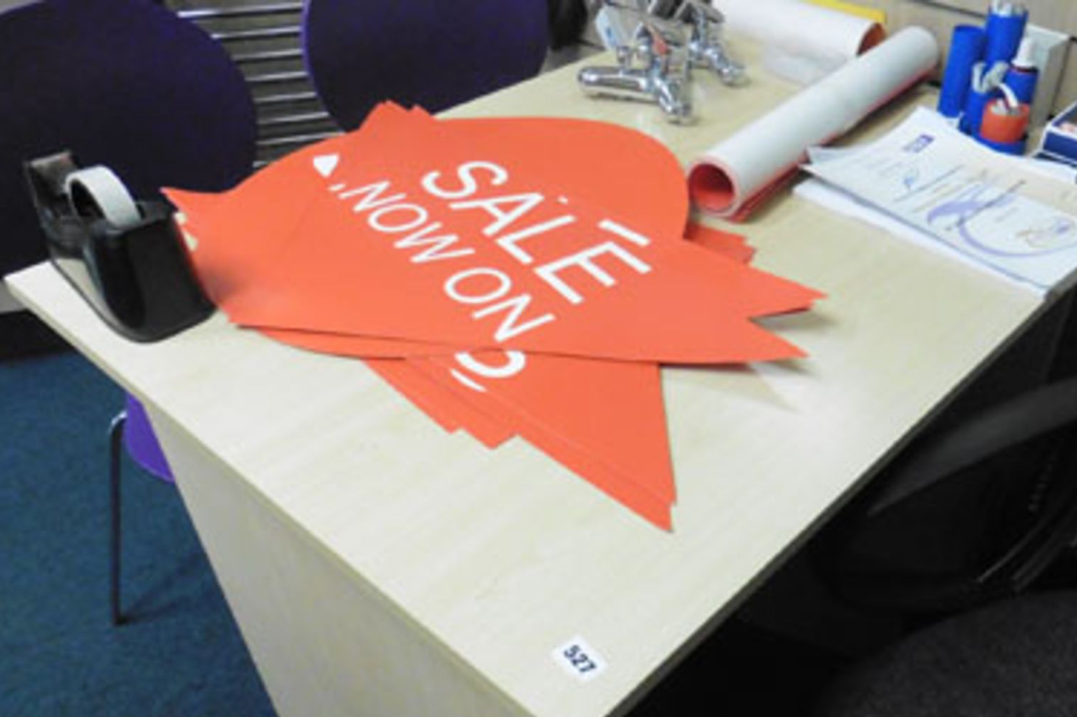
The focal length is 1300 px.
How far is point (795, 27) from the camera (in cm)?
132.3
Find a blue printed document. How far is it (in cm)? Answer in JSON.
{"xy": [979, 201], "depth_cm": 110.7}
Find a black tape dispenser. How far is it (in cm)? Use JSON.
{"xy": [117, 249], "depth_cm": 89.7}
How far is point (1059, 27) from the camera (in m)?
1.243
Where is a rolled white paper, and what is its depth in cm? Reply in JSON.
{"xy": [807, 123], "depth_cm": 114.5}
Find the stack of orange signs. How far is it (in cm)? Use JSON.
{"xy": [495, 279], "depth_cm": 98.4}
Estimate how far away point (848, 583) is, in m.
0.988
